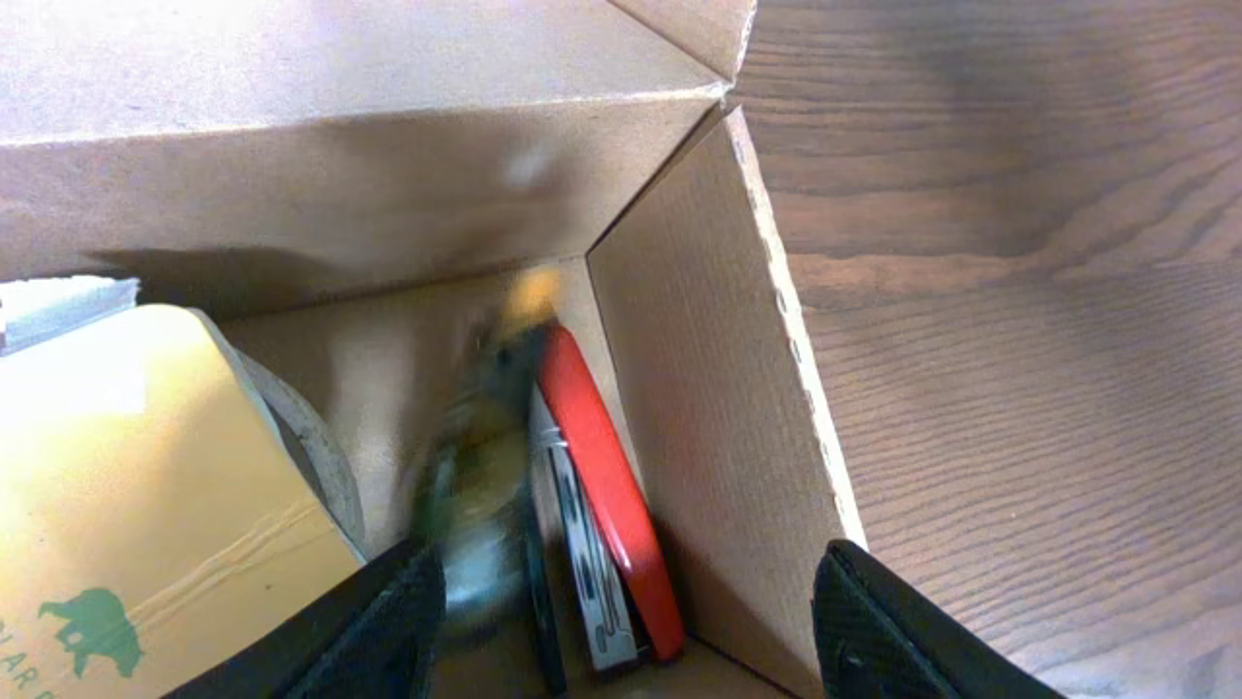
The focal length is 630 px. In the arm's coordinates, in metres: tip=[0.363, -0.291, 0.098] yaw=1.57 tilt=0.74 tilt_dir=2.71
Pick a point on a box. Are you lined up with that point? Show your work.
Box: at (317, 162)
Spot straight below the gripper: (509, 530)
Gap right in the image: about -0.050 m
Gap up in the image: about 0.066 m
Image right, in the arm's axes = (cos(yaw), sin(yaw)) = (cos(1.57), sin(1.57)) = (0.001, 1.000)
Image up, in the arm's axes = (-sin(yaw), cos(yaw)) = (-1.000, 0.001)
Move = gap right * image right + gap up * image up = -0.050 * (0.001, 1.000) + 0.066 * (-1.000, 0.001) = (-0.066, -0.050) m
Target = tip + move = (0.363, -0.291) + (-0.066, -0.050) = (0.297, -0.341) m
Length of the move = sqrt((-0.066)^2 + (-0.050)^2) = 0.083 m
Lined up (within 0.02 m)? 0.083 >= 0.02, so no
